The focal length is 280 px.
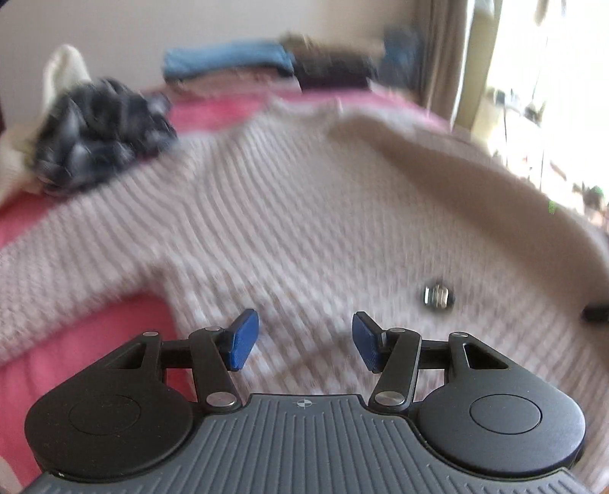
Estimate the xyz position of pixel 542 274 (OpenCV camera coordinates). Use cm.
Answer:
(21.1, 2.1, 19.0)

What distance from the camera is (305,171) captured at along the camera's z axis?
281mm

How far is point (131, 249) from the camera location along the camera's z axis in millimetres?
177

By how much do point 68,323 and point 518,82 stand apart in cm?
220.9

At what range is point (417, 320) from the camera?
16.8 centimetres

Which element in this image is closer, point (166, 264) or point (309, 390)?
point (309, 390)

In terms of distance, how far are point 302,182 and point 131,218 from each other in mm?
157

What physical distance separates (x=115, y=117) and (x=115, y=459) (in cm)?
34.0

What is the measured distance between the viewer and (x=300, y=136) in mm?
332

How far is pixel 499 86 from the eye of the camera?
4.045 ft

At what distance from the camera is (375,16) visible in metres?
1.17

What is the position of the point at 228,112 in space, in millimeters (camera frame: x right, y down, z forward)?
(-134, -240, 448)

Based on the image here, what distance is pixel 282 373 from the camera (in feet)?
0.45

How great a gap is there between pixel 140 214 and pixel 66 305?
0.10 m

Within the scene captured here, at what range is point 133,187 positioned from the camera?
23.9cm

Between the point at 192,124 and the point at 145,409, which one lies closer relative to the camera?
the point at 145,409

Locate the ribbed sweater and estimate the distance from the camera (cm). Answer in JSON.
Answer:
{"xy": [289, 213], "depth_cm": 23.3}

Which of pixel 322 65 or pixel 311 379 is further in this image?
pixel 322 65
